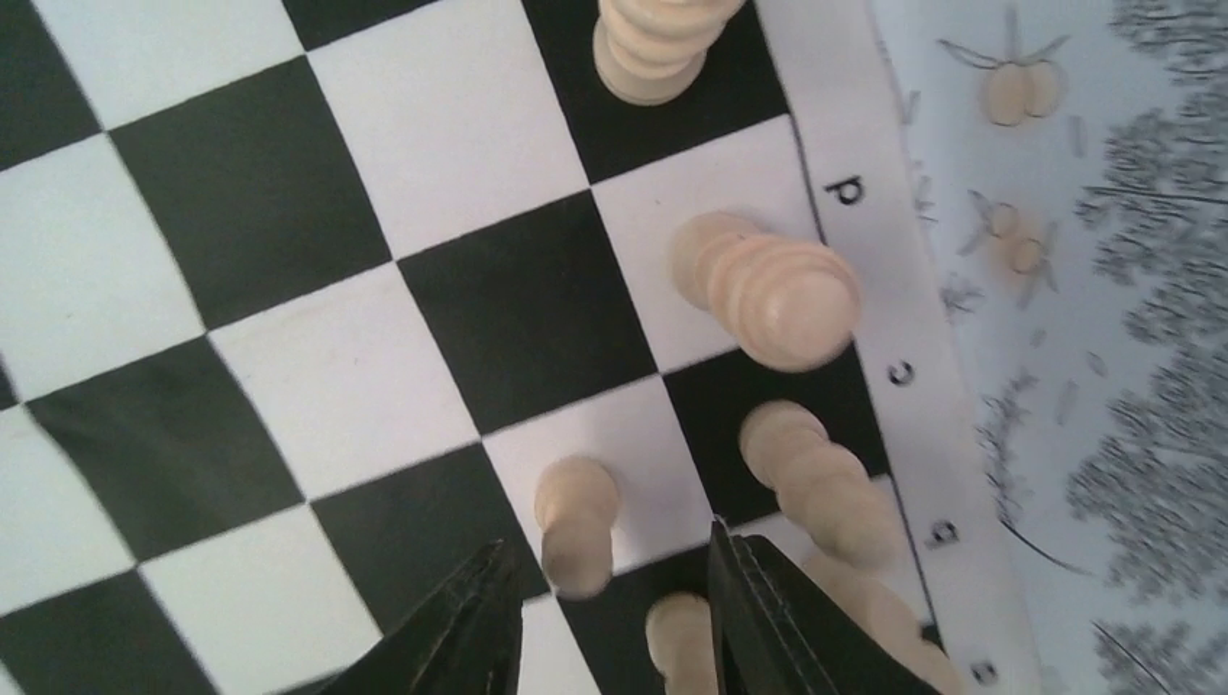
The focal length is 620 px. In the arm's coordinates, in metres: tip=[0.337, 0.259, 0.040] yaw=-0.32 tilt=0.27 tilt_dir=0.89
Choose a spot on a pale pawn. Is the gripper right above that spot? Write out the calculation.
Pale pawn: at (577, 529)
Spot straight below the gripper: (622, 530)
Error right in the picture ≈ -0.008 m
Error up in the picture ≈ 0.003 m
Picture right, in the arm's axes = (cos(yaw), sin(yaw)) = (cos(-0.32), sin(-0.32)) = (0.949, -0.315)
Picture up, in the arm's axes = (-sin(yaw), cos(yaw)) = (0.315, 0.949)
Move = error right * picture right + error up * picture up = -0.008 * (0.949, -0.315) + 0.003 * (0.315, 0.949) = (-0.007, 0.005) m
Target = tip + move = (0.337, 0.259) + (-0.007, 0.005) = (0.330, 0.264) m
Distance to move = sqrt((-0.007)^2 + 0.005^2) = 0.009 m
Lined up (within 0.02 m)? 0.009 < 0.02, so yes
